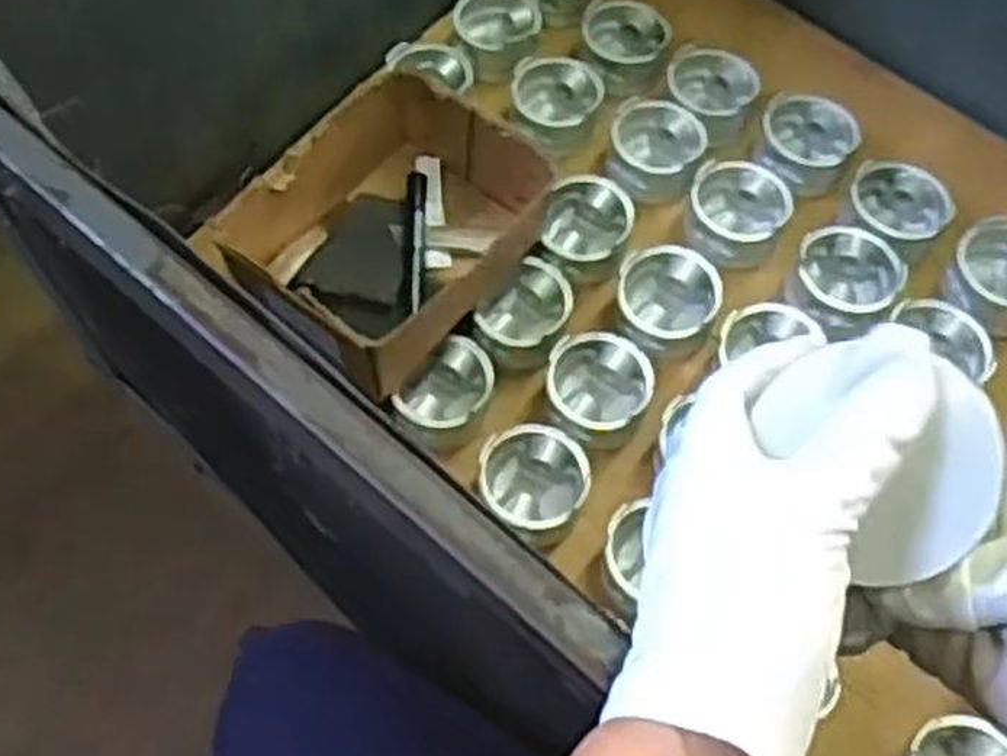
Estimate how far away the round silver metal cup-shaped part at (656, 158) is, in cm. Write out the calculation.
Edge pixels: (656, 99), (656, 204)
True size ≈ 8.9 cm
Size in pixels = 204 − 99 = 105 px
Focal length ≈ 1120 px
Distance from the camera = focal length × true size / size in pixels = 1120 × 8.9 / 105 = 94.9 cm
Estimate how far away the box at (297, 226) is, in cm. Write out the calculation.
Edge pixels: (294, 331), (504, 123)
True size ≈ 22.7 cm
Size in pixels = √((504 − 294)² + (331 − 123)²) = 296 px
Distance from the camera = focal length × true size / size in pixels = 1120 × 22.7 / 296 = 85.9 cm
